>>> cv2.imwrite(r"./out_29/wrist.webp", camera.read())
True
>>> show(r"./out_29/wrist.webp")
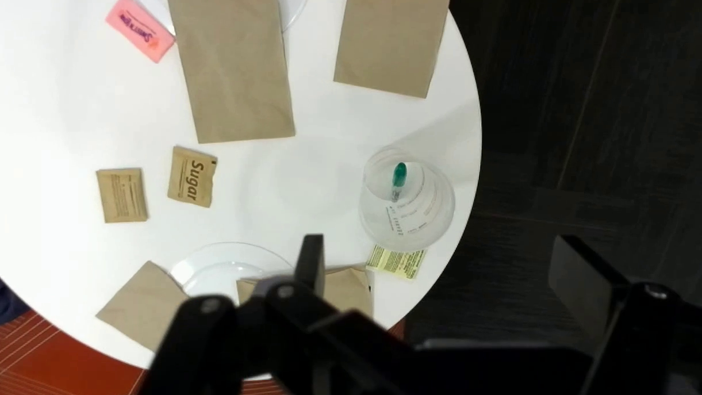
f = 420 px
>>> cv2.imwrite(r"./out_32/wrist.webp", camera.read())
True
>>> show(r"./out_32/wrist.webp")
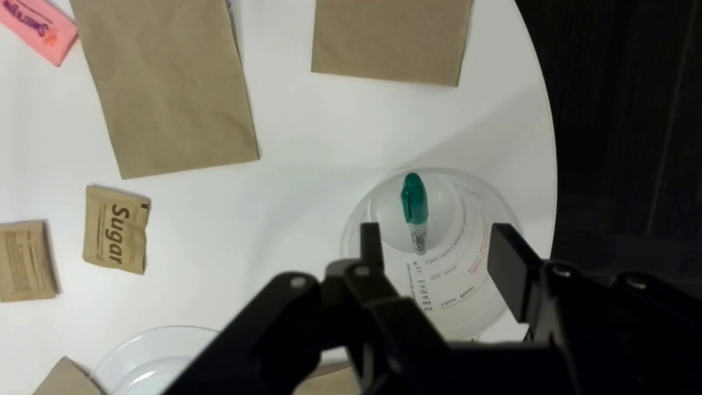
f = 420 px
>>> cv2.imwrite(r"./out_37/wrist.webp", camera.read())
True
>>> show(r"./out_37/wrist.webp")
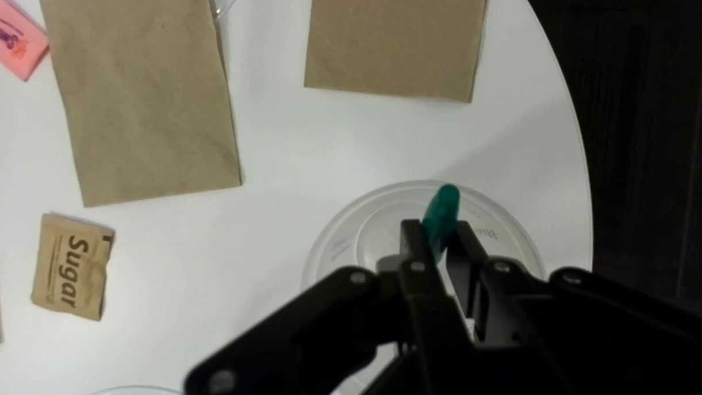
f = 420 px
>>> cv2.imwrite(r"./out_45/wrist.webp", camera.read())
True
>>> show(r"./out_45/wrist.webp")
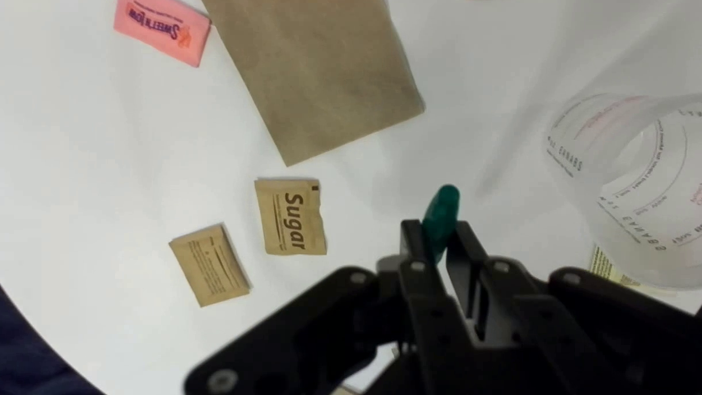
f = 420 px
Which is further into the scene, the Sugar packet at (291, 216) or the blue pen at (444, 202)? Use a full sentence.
As for the Sugar packet at (291, 216) and the blue pen at (444, 202), the farther away is the Sugar packet.
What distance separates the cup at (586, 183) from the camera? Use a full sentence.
The distance from the camera to the cup at (586, 183) is 0.209 m.
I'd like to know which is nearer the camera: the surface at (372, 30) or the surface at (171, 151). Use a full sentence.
Checking the surface at (372, 30) against the surface at (171, 151), the one with less depth is the surface at (372, 30).
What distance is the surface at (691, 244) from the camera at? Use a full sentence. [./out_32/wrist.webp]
The distance from the camera to the surface at (691, 244) is 1.054 m.
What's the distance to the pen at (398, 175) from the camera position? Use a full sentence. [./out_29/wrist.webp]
The pen at (398, 175) has a depth from the camera of 0.385 m.
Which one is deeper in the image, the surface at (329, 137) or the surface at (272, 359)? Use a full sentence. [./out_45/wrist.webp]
Of the pair the surface at (272, 359) and the surface at (329, 137), the one farther out is the surface at (329, 137).
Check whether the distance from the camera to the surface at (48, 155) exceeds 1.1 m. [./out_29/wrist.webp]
nope
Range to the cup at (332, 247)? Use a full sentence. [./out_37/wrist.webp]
The cup at (332, 247) lies at roughly 0.264 m from the camera.
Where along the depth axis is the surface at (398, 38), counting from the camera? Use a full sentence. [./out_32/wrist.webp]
The z-distance from the camera to the surface at (398, 38) is 0.292 m.
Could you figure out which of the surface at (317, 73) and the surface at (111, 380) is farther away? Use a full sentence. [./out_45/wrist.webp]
As for the surface at (317, 73) and the surface at (111, 380), the farther away is the surface at (111, 380).
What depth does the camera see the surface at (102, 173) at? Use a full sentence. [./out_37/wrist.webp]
The z-distance from the camera to the surface at (102, 173) is 0.275 m.
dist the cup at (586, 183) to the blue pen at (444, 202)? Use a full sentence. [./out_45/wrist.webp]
The estimated distance from the blue pen at (444, 202) to the cup at (586, 183) is 0.096 m.
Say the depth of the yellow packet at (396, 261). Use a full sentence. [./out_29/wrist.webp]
The distance from the camera to the yellow packet at (396, 261) comes out to 0.529 m.
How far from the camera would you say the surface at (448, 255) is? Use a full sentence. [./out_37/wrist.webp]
The estimated depth of the surface at (448, 255) from the camera is 0.163 m.
